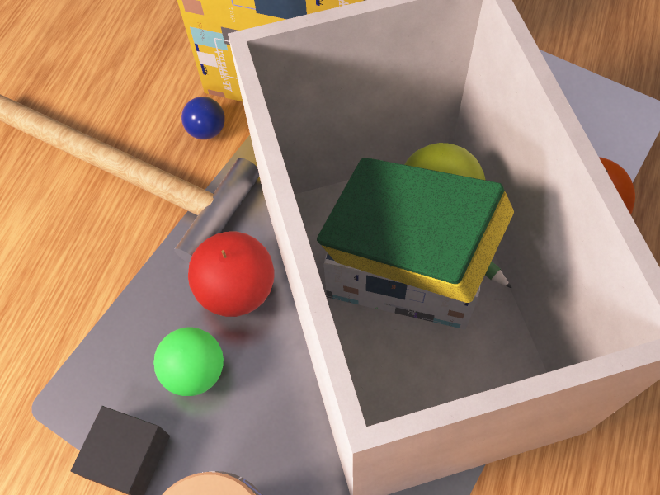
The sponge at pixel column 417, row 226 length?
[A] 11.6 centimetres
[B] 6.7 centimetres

A

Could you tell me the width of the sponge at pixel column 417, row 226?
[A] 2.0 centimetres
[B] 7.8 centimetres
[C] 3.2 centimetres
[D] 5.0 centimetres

B

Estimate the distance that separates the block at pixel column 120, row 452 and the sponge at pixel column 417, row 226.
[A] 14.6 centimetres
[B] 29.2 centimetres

B

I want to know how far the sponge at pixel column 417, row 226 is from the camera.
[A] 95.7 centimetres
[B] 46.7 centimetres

B

